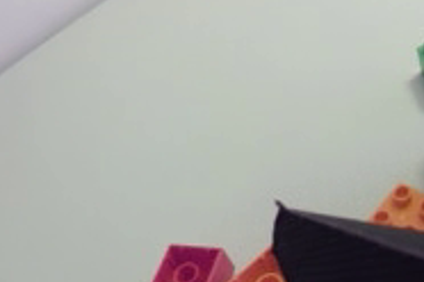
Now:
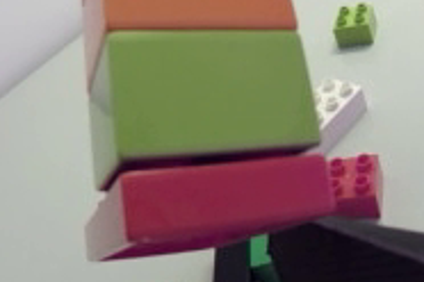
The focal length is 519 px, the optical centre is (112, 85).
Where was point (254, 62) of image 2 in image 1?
moved
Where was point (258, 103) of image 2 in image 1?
moved
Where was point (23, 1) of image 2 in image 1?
out of view
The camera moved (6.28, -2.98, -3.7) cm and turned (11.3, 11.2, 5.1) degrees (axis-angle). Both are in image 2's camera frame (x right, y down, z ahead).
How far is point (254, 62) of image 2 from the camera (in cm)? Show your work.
In image 1: it moved, so can't triangulate
Estimated depth ≈ 7.4 cm
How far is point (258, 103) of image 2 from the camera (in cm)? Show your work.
In image 1: it moved, so can't triangulate
Estimated depth ≈ 7.2 cm
